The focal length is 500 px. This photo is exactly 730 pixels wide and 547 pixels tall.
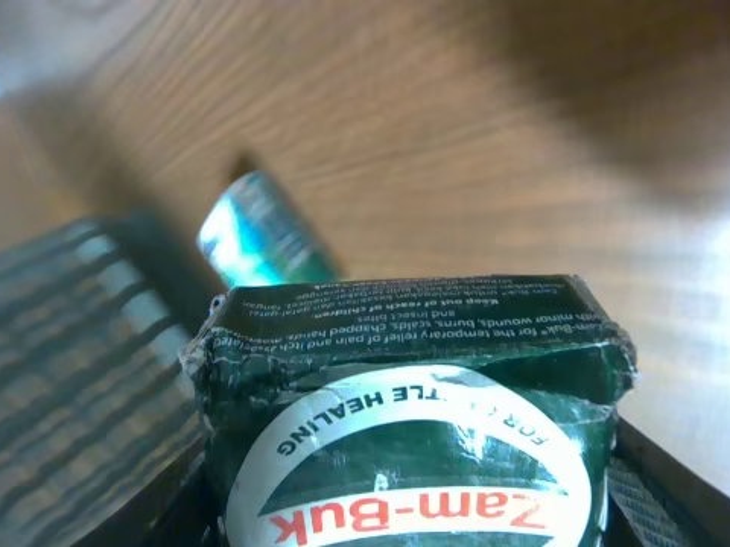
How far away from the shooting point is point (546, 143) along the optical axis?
12.6 centimetres

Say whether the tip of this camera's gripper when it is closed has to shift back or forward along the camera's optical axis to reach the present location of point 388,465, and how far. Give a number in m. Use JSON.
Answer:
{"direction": "back", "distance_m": 0.031}

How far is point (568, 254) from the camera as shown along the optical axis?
0.142 meters

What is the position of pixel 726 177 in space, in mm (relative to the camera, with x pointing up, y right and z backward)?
(21, 77, -100)

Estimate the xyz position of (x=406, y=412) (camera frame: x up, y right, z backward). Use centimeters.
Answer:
(-1.8, 0.5, -6.3)

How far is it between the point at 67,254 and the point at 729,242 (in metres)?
0.416

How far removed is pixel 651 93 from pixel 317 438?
0.319ft

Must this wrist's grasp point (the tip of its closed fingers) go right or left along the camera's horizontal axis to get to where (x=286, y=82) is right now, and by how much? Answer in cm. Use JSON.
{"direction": "left", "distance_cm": 3.5}

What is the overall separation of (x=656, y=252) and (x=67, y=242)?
406mm

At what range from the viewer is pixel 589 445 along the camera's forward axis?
63mm

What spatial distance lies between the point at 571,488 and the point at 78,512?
16.12 inches

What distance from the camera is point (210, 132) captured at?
264 millimetres

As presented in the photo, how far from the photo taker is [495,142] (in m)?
0.137

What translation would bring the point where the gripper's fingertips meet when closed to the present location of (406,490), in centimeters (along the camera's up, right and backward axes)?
(0.6, 0.0, 3.1)

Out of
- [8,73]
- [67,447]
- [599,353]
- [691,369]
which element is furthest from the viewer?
[8,73]

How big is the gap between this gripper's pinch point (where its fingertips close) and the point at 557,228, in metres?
0.082

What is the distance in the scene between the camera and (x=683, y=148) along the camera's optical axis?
10.2 centimetres

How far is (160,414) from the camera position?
1.337ft

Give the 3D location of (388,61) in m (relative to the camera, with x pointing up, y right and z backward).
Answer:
(0.064, 0.007, -0.148)

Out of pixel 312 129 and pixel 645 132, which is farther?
pixel 312 129

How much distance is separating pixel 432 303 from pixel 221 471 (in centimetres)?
3.7

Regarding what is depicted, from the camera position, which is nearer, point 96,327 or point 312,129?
point 312,129

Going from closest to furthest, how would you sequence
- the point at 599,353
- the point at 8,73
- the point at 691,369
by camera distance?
the point at 599,353, the point at 691,369, the point at 8,73

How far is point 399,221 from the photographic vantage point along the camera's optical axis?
191 mm

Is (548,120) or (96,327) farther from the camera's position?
(96,327)

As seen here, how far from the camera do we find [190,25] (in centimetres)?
21.5
